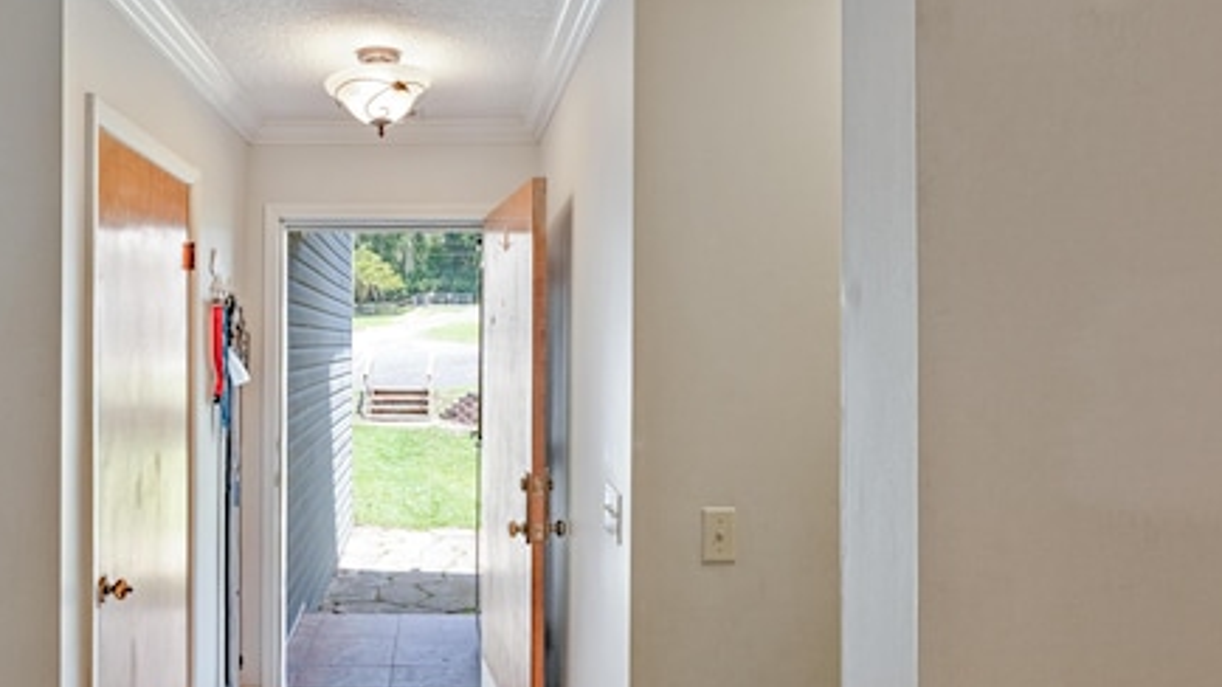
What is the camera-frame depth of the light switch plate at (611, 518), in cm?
198.9
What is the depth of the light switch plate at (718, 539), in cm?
178.6
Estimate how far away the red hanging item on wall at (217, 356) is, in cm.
312.6
